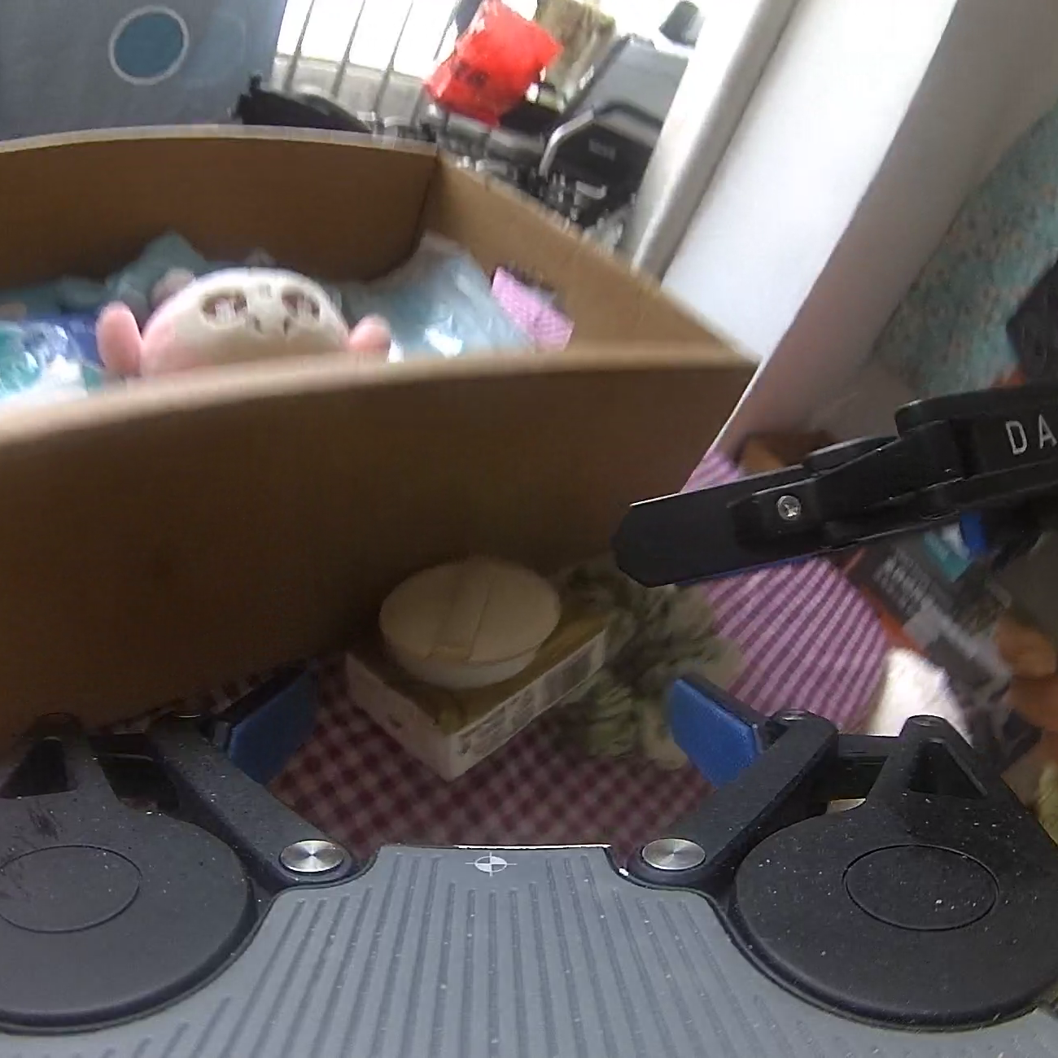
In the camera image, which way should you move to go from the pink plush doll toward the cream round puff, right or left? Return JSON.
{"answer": "right"}
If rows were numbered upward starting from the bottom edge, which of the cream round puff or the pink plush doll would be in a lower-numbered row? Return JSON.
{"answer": "the cream round puff"}
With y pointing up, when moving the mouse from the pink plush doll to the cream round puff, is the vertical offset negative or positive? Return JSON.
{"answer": "negative"}
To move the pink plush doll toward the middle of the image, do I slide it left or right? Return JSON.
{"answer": "right"}
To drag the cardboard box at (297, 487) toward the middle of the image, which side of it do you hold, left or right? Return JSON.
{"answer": "right"}
